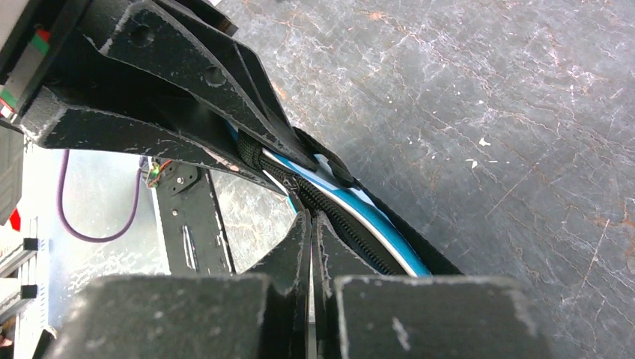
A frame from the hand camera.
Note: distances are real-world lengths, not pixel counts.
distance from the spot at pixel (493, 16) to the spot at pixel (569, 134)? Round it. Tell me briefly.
Approximately 16 cm.
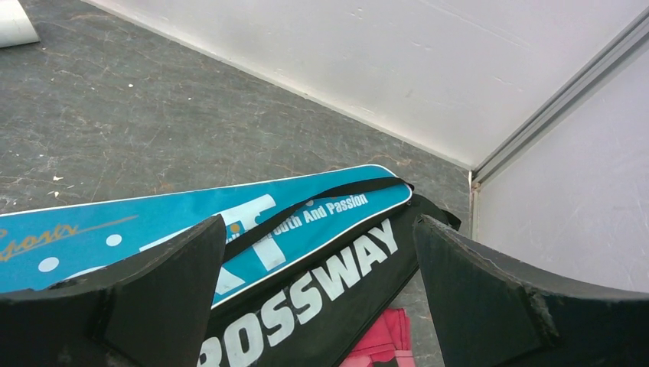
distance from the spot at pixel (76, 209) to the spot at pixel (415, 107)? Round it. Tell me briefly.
Approximately 56 cm.
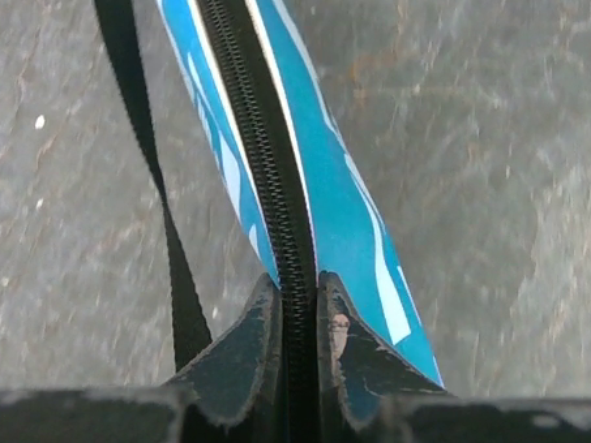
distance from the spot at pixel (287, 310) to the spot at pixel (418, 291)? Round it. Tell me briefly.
Approximately 21 cm.
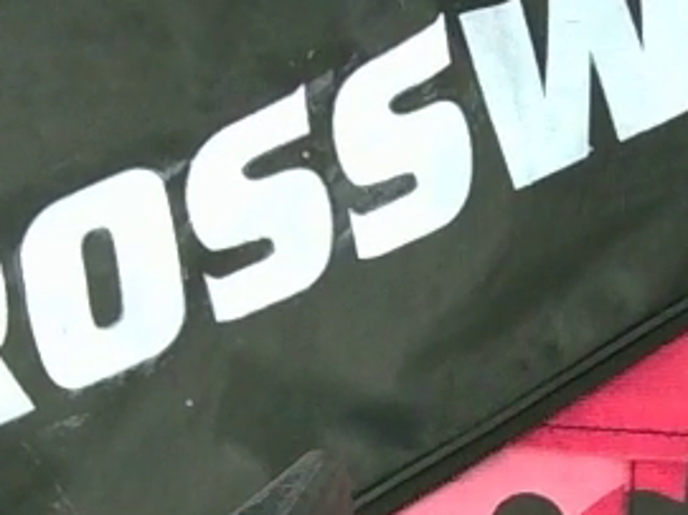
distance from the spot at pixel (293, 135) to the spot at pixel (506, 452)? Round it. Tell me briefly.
Approximately 10 cm.
